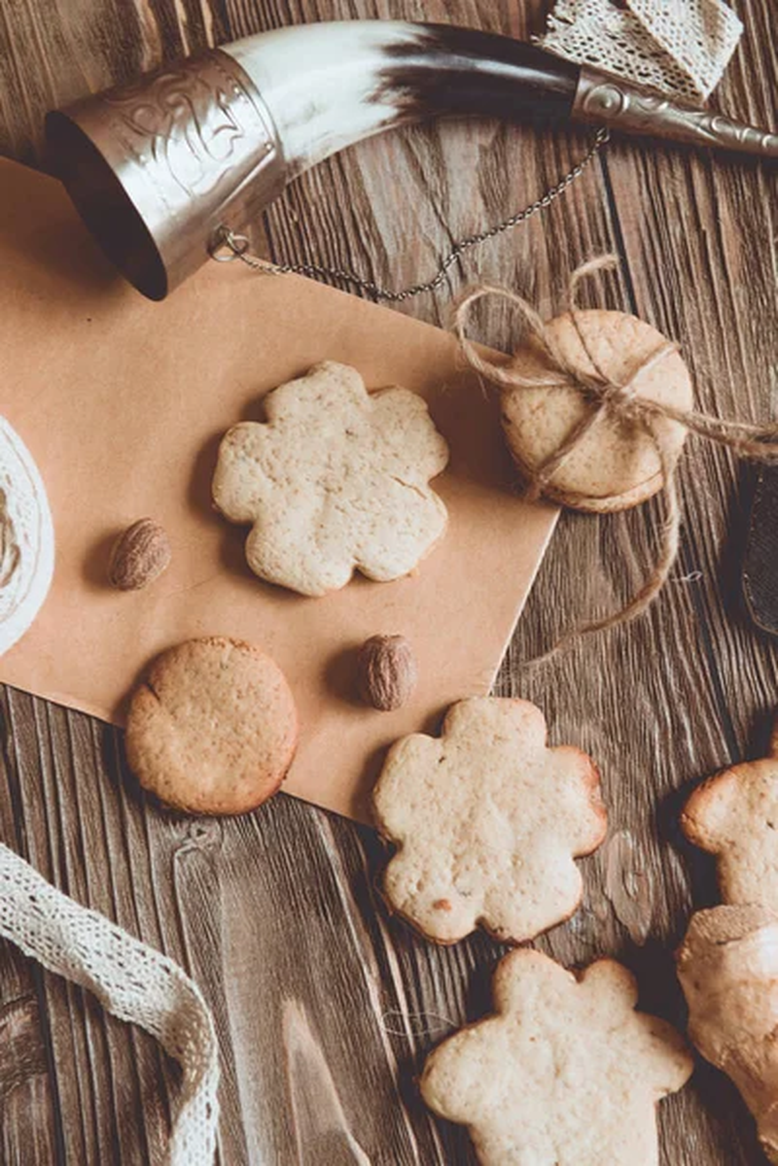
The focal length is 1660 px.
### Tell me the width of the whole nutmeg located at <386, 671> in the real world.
It's about 1.8 cm across.

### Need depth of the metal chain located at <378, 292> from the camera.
Somewhere near 52.2 cm.

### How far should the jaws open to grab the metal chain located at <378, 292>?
0.3 cm wide.

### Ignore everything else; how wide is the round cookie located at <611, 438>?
I'd say 5.5 cm.

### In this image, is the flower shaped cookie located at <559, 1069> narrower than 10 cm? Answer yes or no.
Yes.

